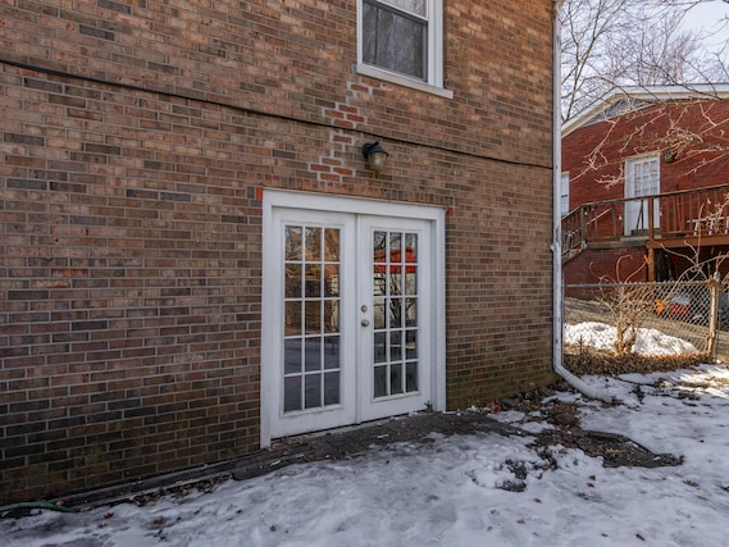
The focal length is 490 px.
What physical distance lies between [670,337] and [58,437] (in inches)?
351

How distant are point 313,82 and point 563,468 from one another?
3.75m

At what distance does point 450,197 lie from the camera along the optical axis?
5139 mm

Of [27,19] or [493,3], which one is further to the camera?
[493,3]

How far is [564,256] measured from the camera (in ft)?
45.6

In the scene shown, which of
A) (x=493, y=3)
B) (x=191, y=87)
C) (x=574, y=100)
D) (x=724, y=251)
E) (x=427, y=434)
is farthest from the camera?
(x=574, y=100)

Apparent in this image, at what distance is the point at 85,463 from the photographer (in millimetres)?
3386

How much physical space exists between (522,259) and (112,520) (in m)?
4.63

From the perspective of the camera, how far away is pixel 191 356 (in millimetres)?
3760

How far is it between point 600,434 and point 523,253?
7.13 ft

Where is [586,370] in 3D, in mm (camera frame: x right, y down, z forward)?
(3000, 1316, 6610)

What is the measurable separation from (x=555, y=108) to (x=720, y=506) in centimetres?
454

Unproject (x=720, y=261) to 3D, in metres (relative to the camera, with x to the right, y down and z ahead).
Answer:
(8.36, -0.27, 11.40)

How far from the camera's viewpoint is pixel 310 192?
4.31m

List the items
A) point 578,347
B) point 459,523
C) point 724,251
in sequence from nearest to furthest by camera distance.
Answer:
1. point 459,523
2. point 578,347
3. point 724,251

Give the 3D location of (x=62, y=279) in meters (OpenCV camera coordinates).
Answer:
(-2.01, 0.04, 3.33)

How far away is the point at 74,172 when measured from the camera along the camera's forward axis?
3360mm

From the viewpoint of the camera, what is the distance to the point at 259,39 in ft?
13.3

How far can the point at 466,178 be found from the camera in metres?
5.26

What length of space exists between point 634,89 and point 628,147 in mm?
6293

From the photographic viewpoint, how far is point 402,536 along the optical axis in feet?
9.27

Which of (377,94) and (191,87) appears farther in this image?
(377,94)

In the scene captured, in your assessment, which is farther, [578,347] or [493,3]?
[578,347]
